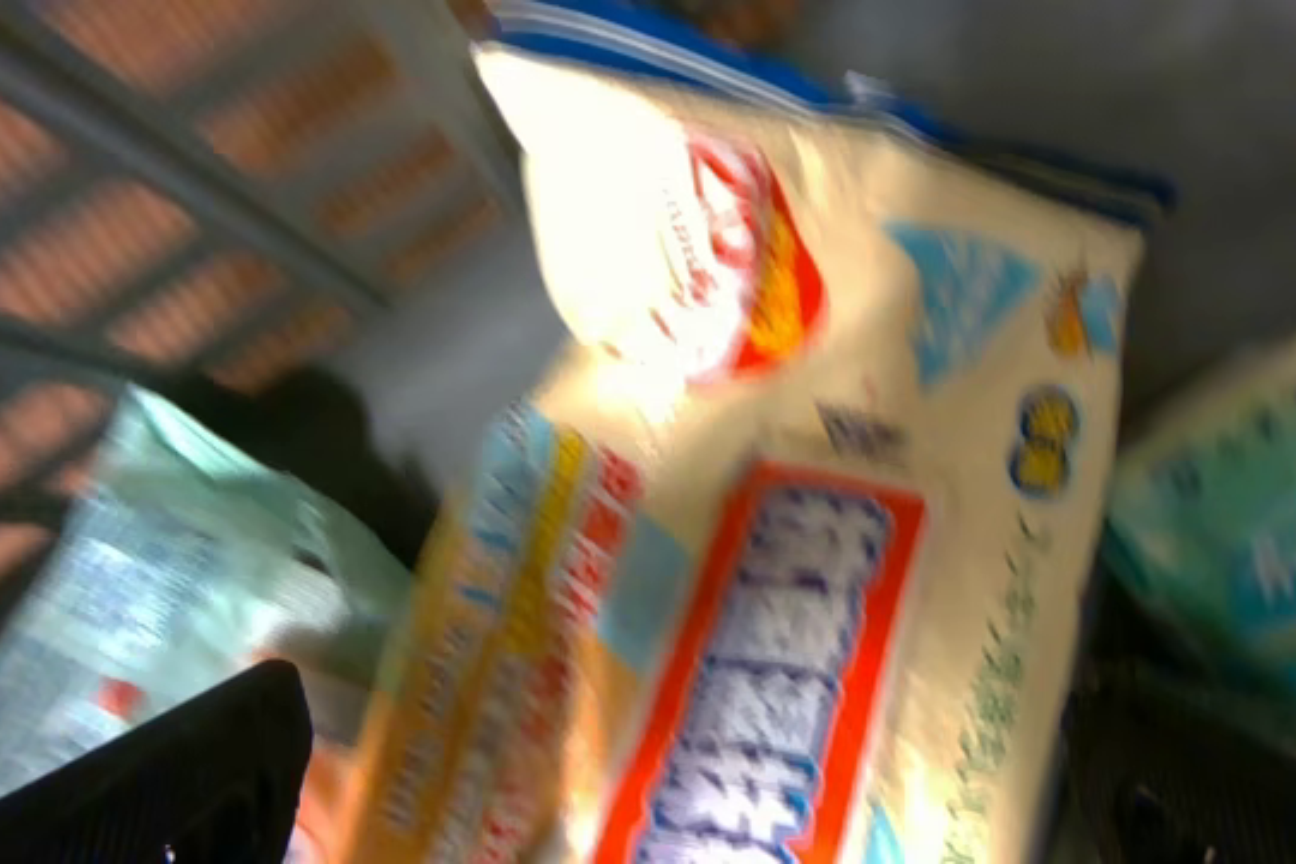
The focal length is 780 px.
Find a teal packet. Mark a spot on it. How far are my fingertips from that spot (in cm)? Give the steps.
Where the fingertips would meet: at (670, 708), depth ≈ 9.5 cm
Teal packet: at (1275, 505), depth ≈ 14.5 cm
Ahead = object depth - fingertip depth = 14.5 - 9.5 = 5.0 cm
Right of the fingertips ≈ 11.3 cm
Down from the fingertips ≈ -2.0 cm
Distance = √(ahead² + right² + down²) = √(5.0² + 11.3² + (-2.0)²) = 12.5 cm
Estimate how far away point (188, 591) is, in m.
0.131
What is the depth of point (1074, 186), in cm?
17.2
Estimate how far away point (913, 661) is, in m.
0.131
